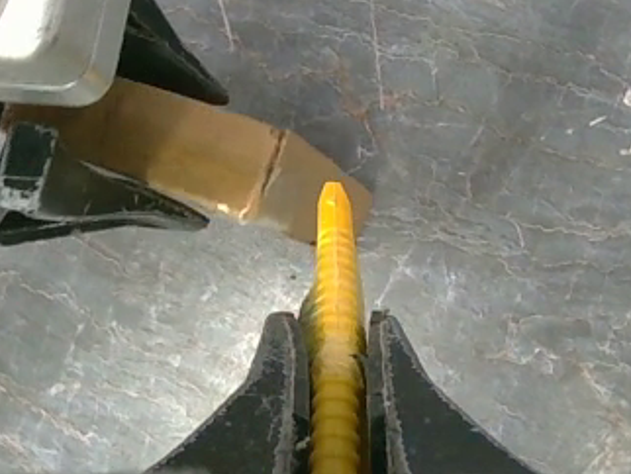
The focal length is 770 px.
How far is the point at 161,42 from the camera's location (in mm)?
262

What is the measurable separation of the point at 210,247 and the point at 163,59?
0.15 metres

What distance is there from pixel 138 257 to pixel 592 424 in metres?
0.24

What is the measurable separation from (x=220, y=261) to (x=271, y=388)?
0.29 meters

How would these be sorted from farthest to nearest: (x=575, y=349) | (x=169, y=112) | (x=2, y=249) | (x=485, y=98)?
(x=2, y=249)
(x=485, y=98)
(x=575, y=349)
(x=169, y=112)

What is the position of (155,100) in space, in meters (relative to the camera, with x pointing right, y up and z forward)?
(-0.054, 0.047, 0.265)

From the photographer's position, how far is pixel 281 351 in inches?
4.87

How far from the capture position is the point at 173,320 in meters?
0.40

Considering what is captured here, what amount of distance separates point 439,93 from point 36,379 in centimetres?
26.4

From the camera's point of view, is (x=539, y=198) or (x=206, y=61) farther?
(x=206, y=61)

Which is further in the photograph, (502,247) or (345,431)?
(502,247)

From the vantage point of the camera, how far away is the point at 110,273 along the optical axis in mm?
417

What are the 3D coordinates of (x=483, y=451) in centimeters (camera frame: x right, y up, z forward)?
(1.8, -2.3, 8.3)

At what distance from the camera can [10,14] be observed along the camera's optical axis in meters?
0.14

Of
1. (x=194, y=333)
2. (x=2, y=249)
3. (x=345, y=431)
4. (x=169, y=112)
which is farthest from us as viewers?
(x=2, y=249)

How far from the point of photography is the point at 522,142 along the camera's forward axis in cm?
35.9

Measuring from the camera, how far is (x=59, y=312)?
0.42 metres

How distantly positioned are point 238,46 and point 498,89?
5.47 inches

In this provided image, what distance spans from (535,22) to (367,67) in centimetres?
8.5

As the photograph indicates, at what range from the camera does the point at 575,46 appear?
35.6 centimetres

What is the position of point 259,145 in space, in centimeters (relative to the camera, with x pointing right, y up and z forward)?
(-1.8, 3.0, 25.3)

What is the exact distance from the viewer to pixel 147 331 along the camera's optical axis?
407mm

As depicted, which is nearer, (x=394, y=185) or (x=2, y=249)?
(x=394, y=185)
